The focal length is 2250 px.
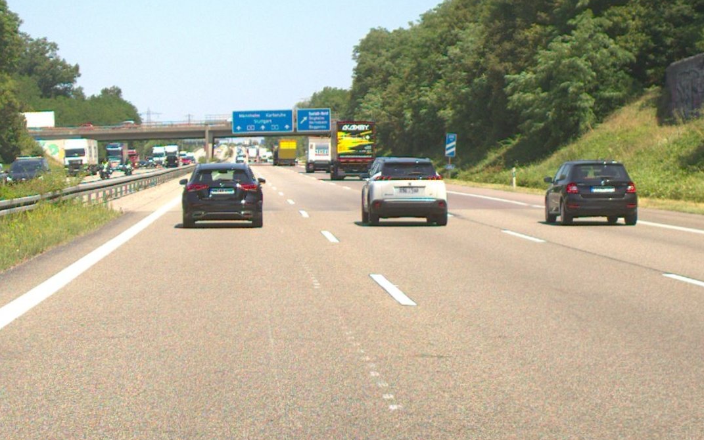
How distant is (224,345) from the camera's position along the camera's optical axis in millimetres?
18254

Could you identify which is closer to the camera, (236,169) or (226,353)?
(226,353)

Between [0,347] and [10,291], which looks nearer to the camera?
[0,347]

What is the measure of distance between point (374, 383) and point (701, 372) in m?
2.49

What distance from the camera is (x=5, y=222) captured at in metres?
38.9

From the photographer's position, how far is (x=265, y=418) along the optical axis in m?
13.3

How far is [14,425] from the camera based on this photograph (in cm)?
1261

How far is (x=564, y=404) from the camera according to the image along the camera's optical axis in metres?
13.9

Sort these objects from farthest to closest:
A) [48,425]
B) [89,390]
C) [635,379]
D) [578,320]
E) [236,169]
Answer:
[236,169]
[578,320]
[635,379]
[89,390]
[48,425]

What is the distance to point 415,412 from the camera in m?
13.5

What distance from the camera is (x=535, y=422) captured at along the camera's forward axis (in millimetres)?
13000

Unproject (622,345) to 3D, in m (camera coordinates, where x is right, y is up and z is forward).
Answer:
(2.18, -1.01, 18.32)

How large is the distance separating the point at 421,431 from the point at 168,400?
2.17 m

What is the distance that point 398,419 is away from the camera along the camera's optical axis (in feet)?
42.8

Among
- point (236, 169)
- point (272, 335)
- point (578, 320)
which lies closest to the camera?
point (272, 335)

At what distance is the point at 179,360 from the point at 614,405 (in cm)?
402

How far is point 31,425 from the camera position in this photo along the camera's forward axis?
12642 millimetres

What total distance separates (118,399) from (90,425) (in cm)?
139

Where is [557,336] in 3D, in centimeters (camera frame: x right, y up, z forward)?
(175, -98, 1924)

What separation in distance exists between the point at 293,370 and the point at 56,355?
216 cm

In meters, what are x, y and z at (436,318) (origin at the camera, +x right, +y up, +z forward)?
(0.79, -0.92, 21.24)

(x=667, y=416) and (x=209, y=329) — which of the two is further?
(x=209, y=329)

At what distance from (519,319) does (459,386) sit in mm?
6173
